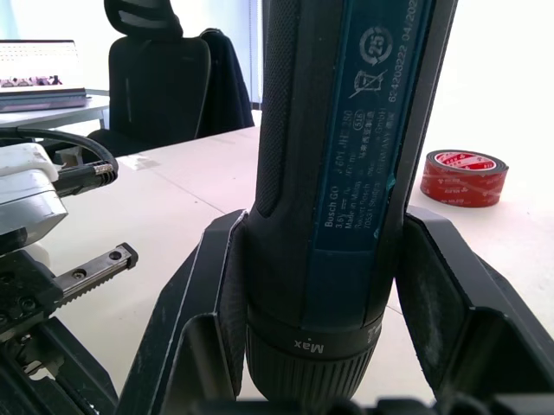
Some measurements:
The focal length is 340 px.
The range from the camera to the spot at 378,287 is 0.079 meters.
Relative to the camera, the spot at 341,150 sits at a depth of 0.064 meters.
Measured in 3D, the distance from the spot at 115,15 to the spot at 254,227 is 1.169 meters.
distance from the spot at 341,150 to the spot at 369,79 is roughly 0.014 meters
